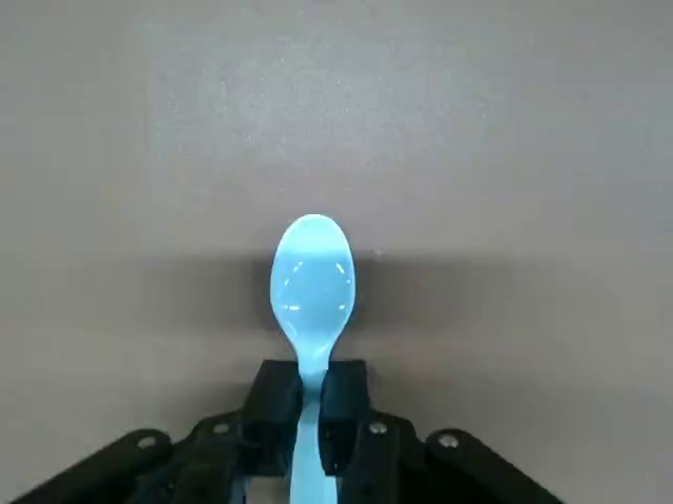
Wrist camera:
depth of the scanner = not visible
blue spoon in view = yes
the surface at 360,318 distance from lens = 0.15 metres
the surface at 654,106 z-depth = 0.14 metres
